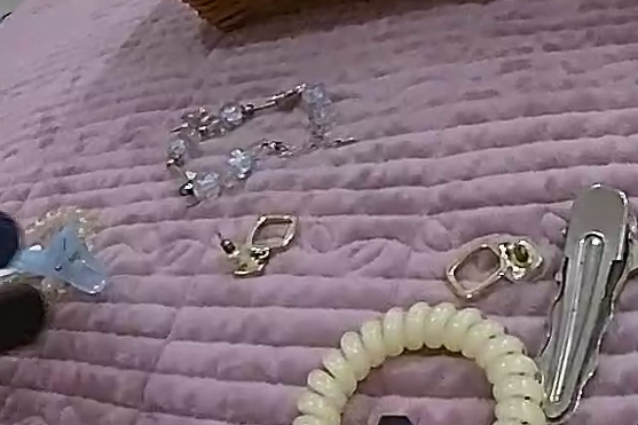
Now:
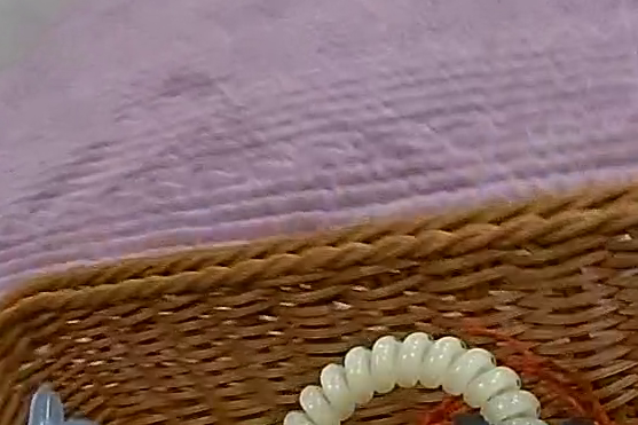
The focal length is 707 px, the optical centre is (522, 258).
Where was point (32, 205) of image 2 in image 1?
out of view
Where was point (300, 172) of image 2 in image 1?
out of view
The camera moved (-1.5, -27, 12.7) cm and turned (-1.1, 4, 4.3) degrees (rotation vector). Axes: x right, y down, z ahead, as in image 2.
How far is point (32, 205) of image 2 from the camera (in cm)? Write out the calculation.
Same point in image 1: out of view, so can't triangulate
Depth by eye: about 35.0 cm
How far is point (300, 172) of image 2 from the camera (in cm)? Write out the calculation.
Same point in image 1: out of view, so can't triangulate
Depth by eye: about 29.9 cm
